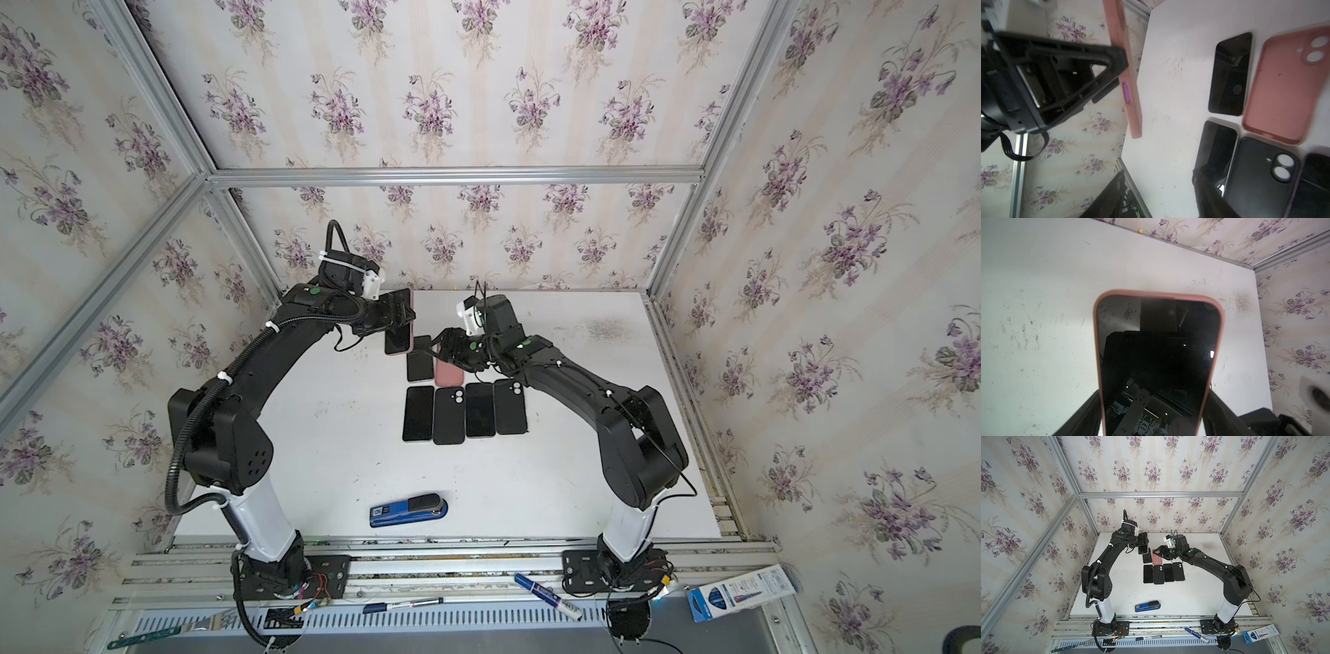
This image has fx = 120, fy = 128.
Input: Estimate depth: the empty pink case seen at column 1283, row 84. Give it in centimetres.
Output: around 18.7cm
Input: Which way should the end effector shift to line up with the empty pink case seen at column 1283, row 84, left or right?
Output: right
